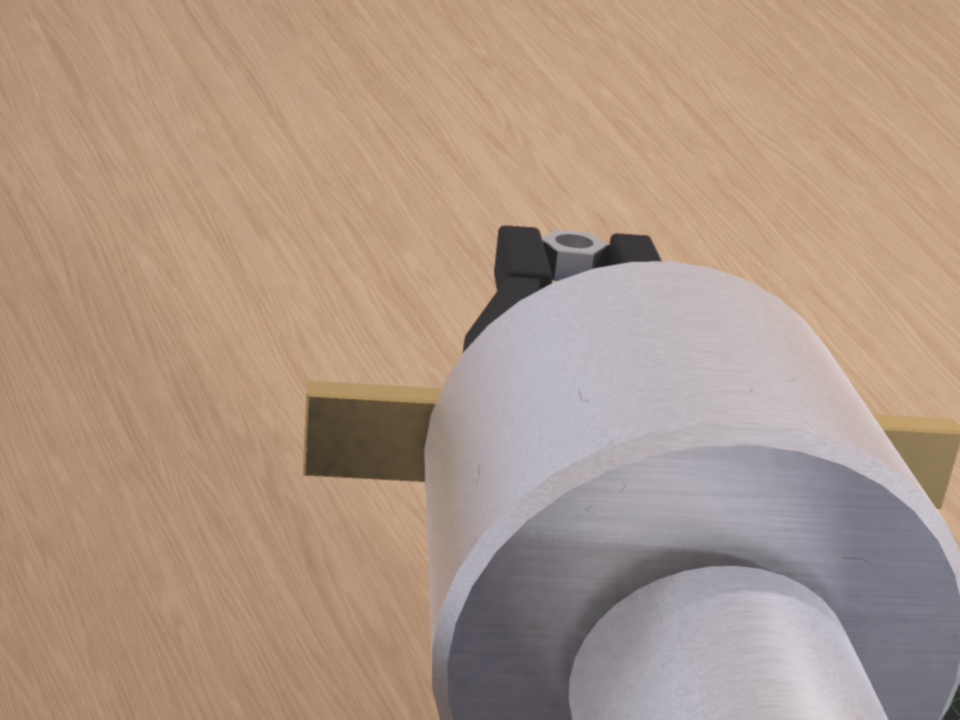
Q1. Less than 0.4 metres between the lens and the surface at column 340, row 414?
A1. yes

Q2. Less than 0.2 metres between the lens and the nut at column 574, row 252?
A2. no

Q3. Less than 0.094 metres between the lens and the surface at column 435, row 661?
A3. no

